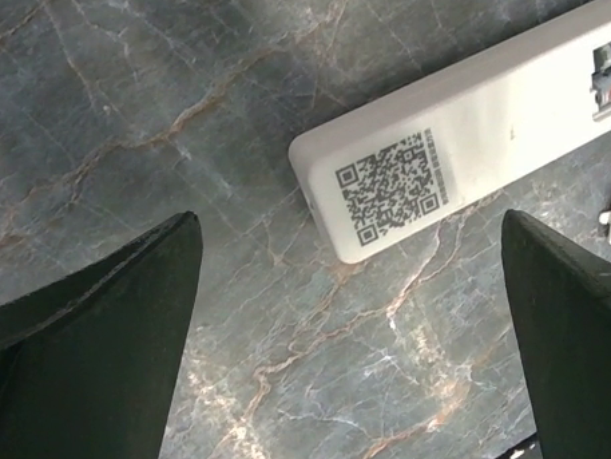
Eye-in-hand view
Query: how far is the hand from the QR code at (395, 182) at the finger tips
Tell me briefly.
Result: Estimated at 2 centimetres.
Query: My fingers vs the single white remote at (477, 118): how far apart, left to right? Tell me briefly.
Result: Roughly 4 centimetres to the right for the single white remote at (477, 118).
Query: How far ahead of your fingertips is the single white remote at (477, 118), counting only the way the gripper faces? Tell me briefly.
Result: Around 3 centimetres forward.
